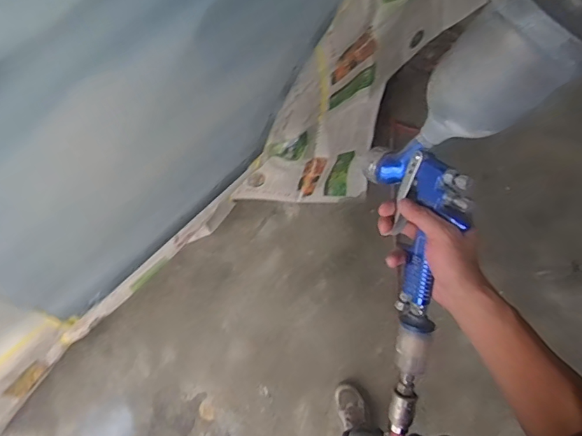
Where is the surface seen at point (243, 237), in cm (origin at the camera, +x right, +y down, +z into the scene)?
(-18.5, 7.5, 165.3)

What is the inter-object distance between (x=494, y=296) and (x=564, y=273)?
1366 millimetres

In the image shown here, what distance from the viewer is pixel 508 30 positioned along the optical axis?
1.223ft

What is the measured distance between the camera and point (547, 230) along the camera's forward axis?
1.786m

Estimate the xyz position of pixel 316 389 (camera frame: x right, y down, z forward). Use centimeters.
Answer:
(8.2, 57.8, 145.5)

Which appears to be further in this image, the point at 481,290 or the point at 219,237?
the point at 219,237

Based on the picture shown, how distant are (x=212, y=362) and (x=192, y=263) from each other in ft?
1.233

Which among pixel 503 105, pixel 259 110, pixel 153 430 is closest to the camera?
pixel 503 105

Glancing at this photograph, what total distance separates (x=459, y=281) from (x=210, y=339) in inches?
48.09

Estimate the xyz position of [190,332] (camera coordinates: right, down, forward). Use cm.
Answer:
(-36.5, 41.4, 152.7)

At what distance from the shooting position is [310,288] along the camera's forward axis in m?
1.583

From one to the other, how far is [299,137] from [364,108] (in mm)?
324

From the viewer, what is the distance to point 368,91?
151.3 cm

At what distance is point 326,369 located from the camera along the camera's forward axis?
4.862 ft

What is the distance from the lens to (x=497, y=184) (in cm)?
181.7

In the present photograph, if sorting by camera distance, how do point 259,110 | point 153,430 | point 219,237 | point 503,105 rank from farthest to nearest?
point 219,237, point 153,430, point 259,110, point 503,105

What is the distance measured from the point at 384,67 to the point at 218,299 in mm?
982

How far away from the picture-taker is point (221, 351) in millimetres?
1491

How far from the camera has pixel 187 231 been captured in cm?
129.6

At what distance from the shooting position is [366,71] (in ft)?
4.728

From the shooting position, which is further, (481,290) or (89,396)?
(89,396)

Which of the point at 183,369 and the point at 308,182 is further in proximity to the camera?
the point at 308,182

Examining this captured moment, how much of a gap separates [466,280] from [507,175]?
1510 millimetres
